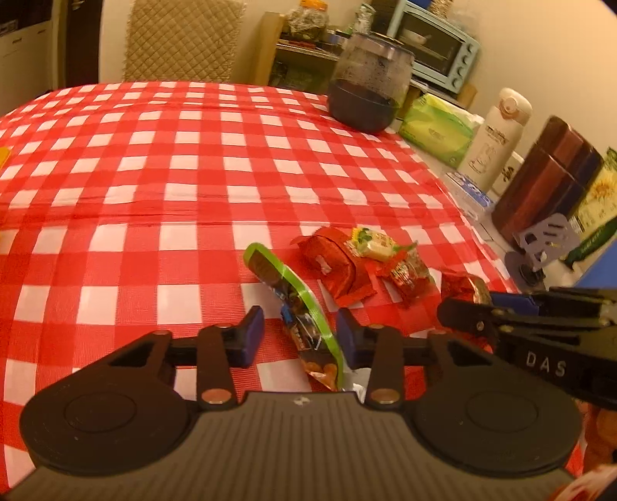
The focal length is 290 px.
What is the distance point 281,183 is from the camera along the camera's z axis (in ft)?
0.915

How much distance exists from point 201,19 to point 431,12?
905 mm

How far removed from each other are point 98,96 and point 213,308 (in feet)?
1.469

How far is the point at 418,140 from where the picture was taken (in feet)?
1.594

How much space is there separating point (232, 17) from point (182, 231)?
1012mm

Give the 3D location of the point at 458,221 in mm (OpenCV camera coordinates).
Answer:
(195, -28, 317)

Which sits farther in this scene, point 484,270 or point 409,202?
point 409,202

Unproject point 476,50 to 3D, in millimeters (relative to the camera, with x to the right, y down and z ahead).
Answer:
(790, -865, 886)

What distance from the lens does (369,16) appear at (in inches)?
35.27

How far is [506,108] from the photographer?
309 mm

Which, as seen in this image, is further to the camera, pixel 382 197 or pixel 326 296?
pixel 382 197

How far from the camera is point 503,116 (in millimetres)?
321

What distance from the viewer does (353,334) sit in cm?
10.1

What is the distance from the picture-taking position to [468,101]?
3.409ft

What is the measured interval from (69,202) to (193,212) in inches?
4.75

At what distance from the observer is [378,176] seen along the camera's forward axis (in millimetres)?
346

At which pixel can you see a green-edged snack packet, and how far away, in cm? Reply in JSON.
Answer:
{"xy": [297, 305], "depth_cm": 15.3}

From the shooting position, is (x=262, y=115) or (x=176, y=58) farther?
(x=176, y=58)
